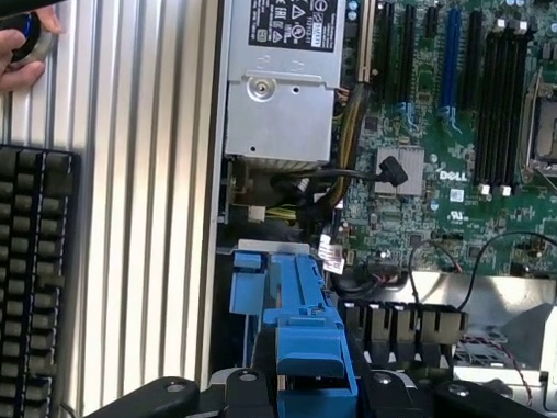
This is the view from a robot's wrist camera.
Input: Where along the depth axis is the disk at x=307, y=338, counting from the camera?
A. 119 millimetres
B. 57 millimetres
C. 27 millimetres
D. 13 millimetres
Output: A
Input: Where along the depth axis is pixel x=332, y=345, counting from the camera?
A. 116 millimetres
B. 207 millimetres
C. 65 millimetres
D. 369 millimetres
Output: A
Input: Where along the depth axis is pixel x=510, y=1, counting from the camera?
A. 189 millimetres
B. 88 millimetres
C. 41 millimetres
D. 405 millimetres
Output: D
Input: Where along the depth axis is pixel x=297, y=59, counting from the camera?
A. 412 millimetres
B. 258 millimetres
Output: B
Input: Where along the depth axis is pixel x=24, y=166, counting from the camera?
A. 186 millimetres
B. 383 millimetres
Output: B
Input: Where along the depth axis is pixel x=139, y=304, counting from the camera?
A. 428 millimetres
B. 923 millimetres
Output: A
